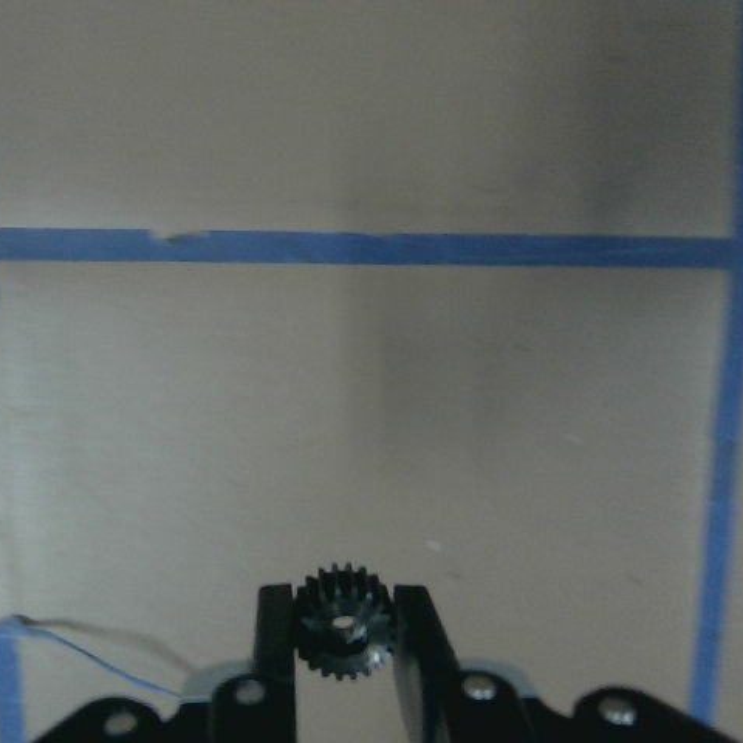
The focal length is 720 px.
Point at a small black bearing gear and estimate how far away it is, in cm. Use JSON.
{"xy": [342, 623], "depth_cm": 13.9}
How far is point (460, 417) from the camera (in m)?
0.226
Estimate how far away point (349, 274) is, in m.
0.219
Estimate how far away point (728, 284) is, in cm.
22.4
